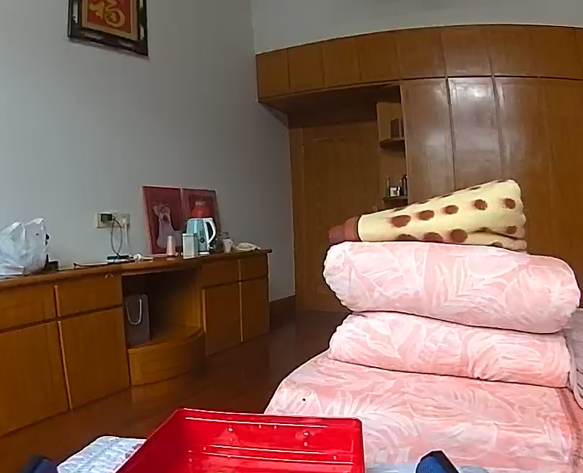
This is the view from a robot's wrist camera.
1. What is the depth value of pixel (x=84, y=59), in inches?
92.2 in
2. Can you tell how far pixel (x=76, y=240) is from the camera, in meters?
2.257 m
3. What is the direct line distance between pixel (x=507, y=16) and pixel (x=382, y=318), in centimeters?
331.6 cm
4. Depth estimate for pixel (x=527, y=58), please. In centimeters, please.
301.3 cm
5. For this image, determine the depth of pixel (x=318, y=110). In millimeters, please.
4382 mm
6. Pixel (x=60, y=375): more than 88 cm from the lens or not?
Yes
